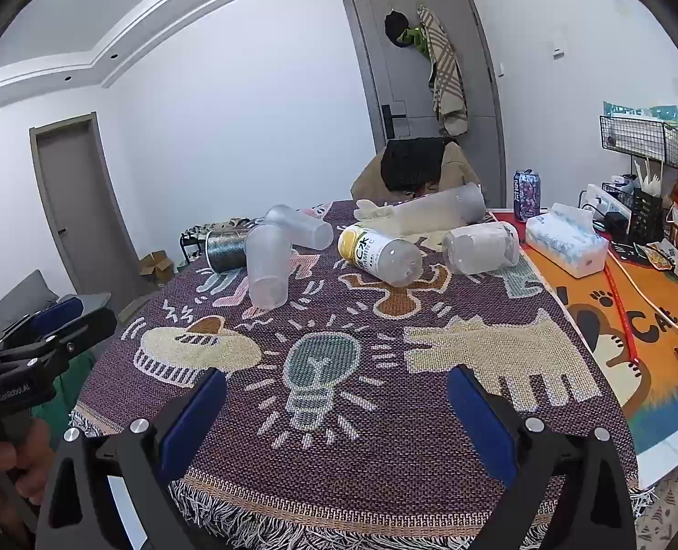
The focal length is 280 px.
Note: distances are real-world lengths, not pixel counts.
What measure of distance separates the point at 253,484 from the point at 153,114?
271.7 centimetres

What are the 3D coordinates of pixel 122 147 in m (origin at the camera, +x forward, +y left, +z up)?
(1.900, 2.101, 1.285)

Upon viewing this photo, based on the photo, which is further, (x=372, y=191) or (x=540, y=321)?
(x=372, y=191)

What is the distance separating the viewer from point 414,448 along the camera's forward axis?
0.172 meters

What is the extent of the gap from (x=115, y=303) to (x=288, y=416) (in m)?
2.865

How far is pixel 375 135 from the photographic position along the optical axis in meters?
1.669

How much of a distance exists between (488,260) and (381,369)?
217 mm

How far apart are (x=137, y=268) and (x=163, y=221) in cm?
61.5

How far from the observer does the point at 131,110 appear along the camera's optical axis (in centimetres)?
171.3

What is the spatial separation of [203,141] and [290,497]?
232.4cm

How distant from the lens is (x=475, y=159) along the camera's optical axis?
5.289 feet

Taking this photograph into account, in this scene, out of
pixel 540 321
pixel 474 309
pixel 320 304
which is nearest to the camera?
pixel 540 321

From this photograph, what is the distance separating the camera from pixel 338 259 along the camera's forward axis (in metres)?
0.486

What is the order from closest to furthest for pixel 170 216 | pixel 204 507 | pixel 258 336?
pixel 204 507 < pixel 258 336 < pixel 170 216

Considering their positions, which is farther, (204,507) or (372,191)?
(372,191)

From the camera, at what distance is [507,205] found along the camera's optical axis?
169.7 cm

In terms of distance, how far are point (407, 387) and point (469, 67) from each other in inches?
77.71

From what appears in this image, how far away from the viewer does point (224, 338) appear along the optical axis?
0.336 m

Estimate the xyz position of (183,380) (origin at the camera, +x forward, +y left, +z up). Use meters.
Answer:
(0.275, 0.182, -0.122)

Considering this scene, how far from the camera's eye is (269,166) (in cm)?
188.9

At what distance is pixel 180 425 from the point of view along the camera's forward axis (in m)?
0.063

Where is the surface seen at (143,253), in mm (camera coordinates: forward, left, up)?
(2442, 2072, 251)

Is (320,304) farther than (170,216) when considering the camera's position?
No
